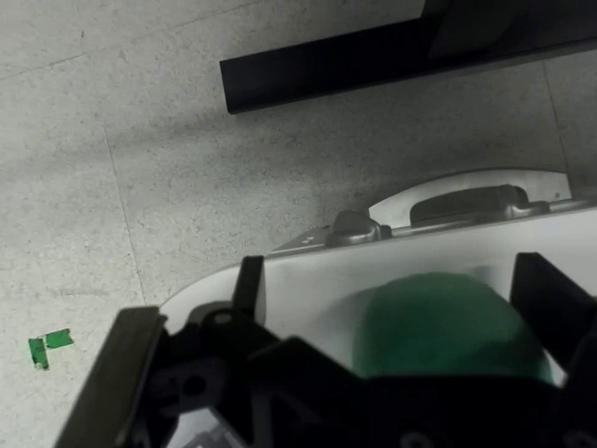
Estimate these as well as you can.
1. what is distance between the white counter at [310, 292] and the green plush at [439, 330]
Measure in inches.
2.5 inches.
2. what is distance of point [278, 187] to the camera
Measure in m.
0.647 meters.
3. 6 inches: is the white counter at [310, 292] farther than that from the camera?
Yes.
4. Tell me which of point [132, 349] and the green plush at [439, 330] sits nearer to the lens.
Point [132, 349].
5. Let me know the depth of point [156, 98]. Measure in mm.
667 millimeters.
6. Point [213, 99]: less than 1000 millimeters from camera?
Yes.
